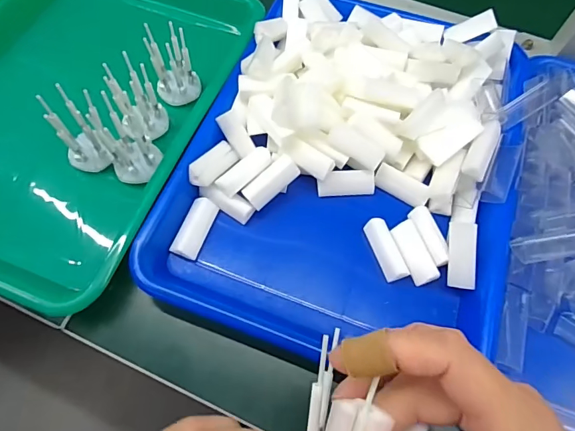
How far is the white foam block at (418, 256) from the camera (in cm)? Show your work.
Edges: (399, 223), (429, 282)
Real size: about 4.9 cm
Size in the image = sqrt((429 - 399)^2 + (282 - 223)^2) = 66 px
Focal length: about 420 px
Distance = focal length * real size / size in the image = 420 * 4.9 / 66 = 31.2 cm
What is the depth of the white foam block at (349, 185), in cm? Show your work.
Edges: (317, 184), (374, 182)
Real size: about 4.7 cm
Size in the image = sqrt((374 - 317)^2 + (184 - 182)^2) = 57 px
Distance = focal length * real size / size in the image = 420 * 4.7 / 57 = 34.6 cm
